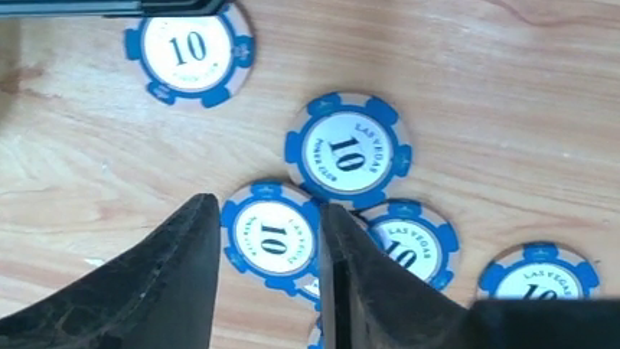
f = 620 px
Input: Looking down from my wrist, is the blue-and-white striped poker chip at x=192, y=51 off to my left? Yes or no?
Output: Yes.
Input: How much does the wrist need to advance for the fingertips to be even with the blue-and-white striped poker chip at x=192, y=51? Answer in inches. Tell me briefly.
Output: 2.3 inches or so.
